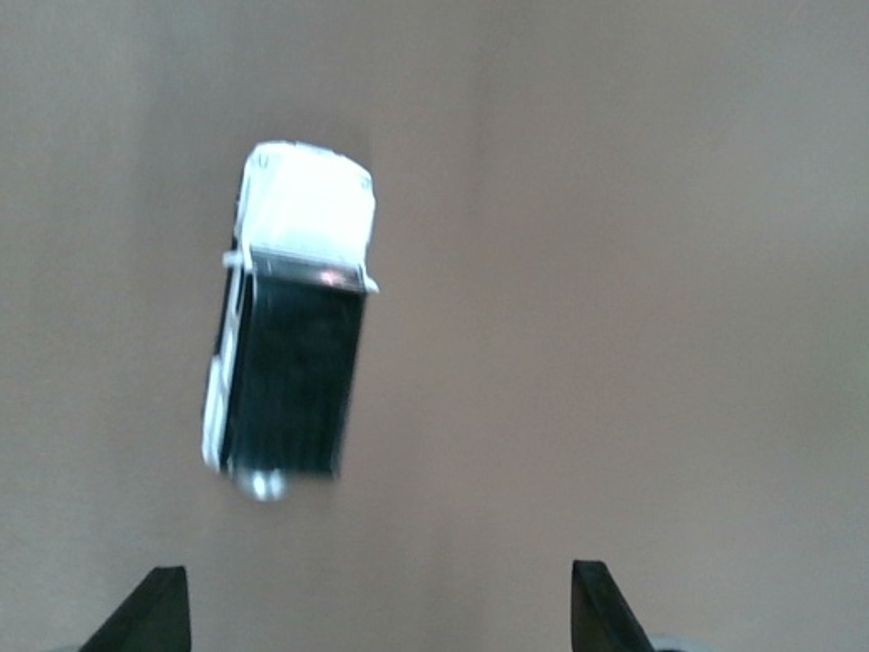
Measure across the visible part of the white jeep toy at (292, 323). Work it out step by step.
Real size ≈ 4.7 cm
Edges: (223, 309), (359, 338)
Size in pixels = √((359 − 223)² + (338 − 309)²) = 139 px
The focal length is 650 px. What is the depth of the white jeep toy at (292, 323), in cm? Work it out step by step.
Distance from the camera = focal length × real size ÷ size in pixels = 650 × 4.7 ÷ 139 = 22.0 cm
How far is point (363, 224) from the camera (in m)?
0.25
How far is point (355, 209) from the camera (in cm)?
24.1
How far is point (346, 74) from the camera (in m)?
0.27
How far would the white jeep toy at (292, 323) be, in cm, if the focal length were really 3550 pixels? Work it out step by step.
Distance from the camera = focal length × real size ÷ size in pixels = 3550 × 4.7 ÷ 139 = 120.0 cm
